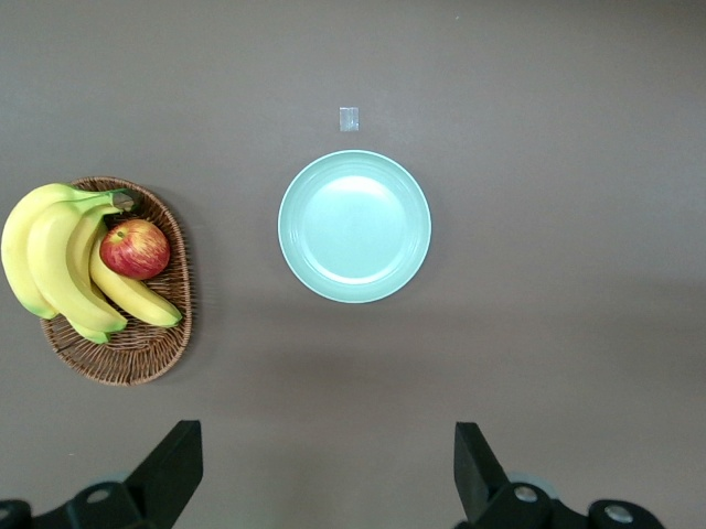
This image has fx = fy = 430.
Q1. Does this frame include the basket? Return a boolean.
A1. True

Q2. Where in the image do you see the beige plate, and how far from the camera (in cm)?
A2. No beige plate in view, so I can't say.

